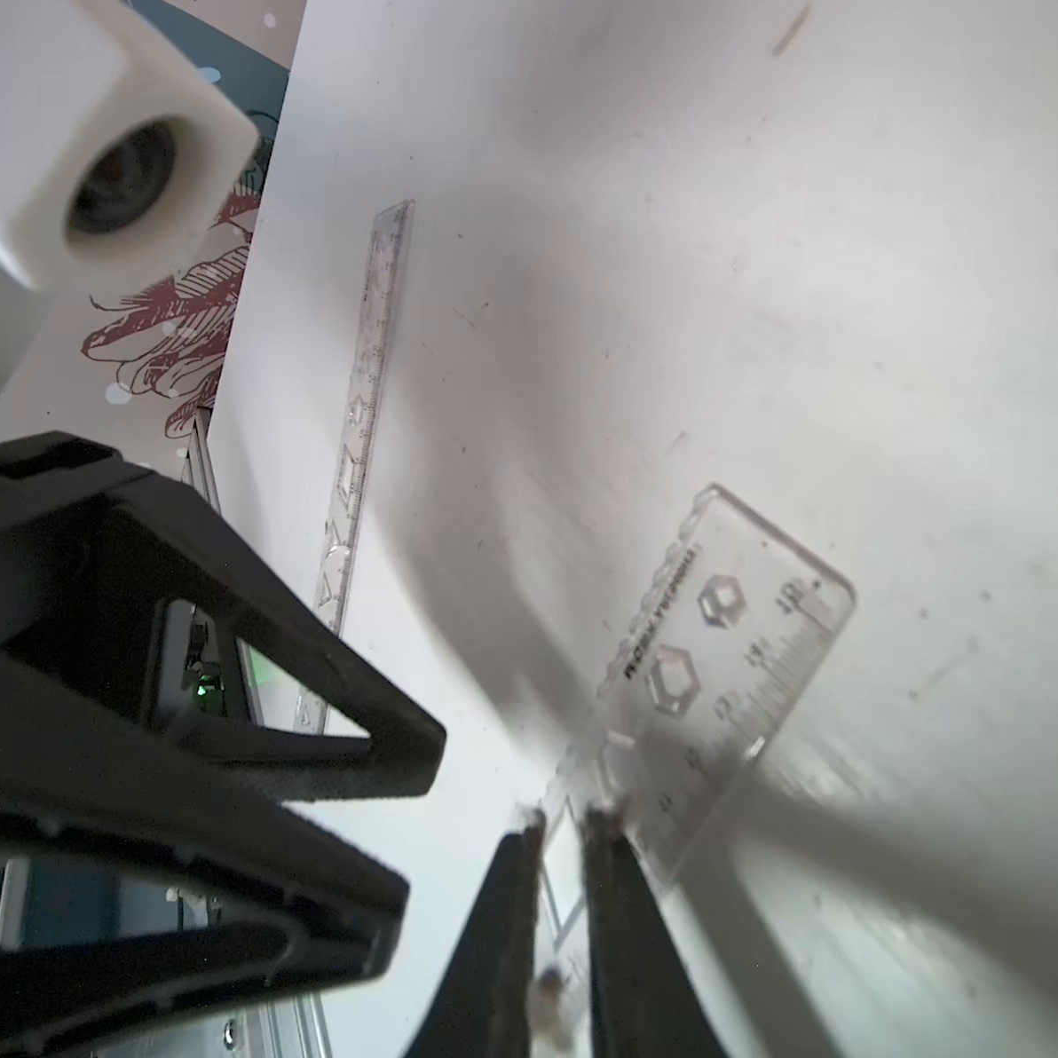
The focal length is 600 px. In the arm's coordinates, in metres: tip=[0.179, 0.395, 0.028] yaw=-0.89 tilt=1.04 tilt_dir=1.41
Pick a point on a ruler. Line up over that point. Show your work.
Ruler: at (395, 220)
Where the gripper would land: (646, 838)
Error right in the picture ≈ -0.110 m
Error up in the picture ≈ 0.183 m
Picture right, in the arm's axes = (cos(yaw), sin(yaw)) = (cos(-0.89), sin(-0.89)) = (0.629, -0.777)
Picture up, in the arm's axes = (-sin(yaw), cos(yaw)) = (0.777, 0.629)
Move = error right * picture right + error up * picture up = -0.110 * (0.629, -0.777) + 0.183 * (0.777, 0.629) = (0.073, 0.201) m
Target = tip + move = (0.179, 0.395) + (0.073, 0.201) = (0.252, 0.596) m
Distance to move = sqrt(0.073^2 + 0.201^2) = 0.214 m
Lined up to begin with (within 0.02 m)? 0.214 >= 0.02, so no
